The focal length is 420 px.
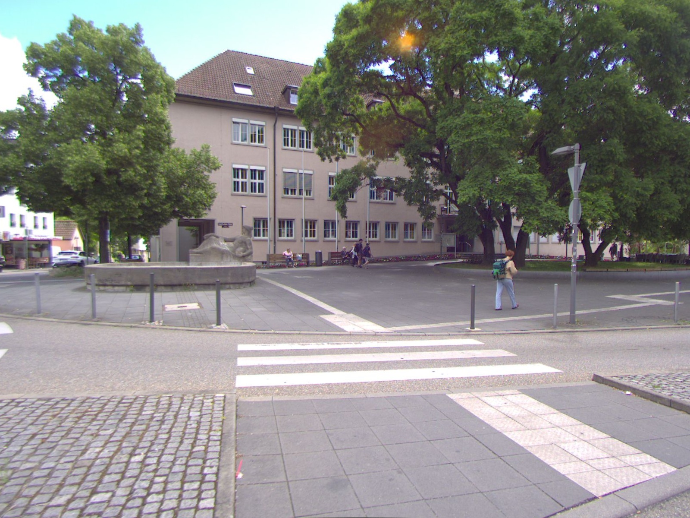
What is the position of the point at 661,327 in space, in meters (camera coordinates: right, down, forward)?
(6.95, 1.44, 9.05)

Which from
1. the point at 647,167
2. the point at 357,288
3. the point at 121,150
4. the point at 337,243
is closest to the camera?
the point at 357,288

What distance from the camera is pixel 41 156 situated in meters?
20.0

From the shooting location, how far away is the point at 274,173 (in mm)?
33032

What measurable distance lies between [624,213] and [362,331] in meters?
14.7

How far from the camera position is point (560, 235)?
22774mm

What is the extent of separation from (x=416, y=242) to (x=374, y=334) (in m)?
31.1

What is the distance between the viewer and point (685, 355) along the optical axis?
6.46m

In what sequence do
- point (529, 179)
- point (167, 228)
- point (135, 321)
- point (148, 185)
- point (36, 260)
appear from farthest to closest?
point (36, 260), point (167, 228), point (148, 185), point (529, 179), point (135, 321)

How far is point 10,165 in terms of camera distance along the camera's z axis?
1885cm

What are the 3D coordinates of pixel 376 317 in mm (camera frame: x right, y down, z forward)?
(709, 1271, 9535)

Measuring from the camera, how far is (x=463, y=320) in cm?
929

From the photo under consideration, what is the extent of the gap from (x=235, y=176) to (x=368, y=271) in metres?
16.3

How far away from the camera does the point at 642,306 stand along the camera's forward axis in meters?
11.3

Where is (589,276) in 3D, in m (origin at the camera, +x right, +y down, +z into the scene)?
(10.94, 0.77, 18.55)

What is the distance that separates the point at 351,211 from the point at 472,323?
88.9 ft

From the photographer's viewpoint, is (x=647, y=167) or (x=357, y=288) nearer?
(x=357, y=288)

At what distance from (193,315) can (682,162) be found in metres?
19.0

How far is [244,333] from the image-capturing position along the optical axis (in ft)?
26.0

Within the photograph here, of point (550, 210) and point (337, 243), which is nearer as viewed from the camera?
point (550, 210)

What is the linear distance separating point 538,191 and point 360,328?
1142 cm

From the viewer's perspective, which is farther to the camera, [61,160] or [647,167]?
[61,160]

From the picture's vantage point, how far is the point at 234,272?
47.3 ft
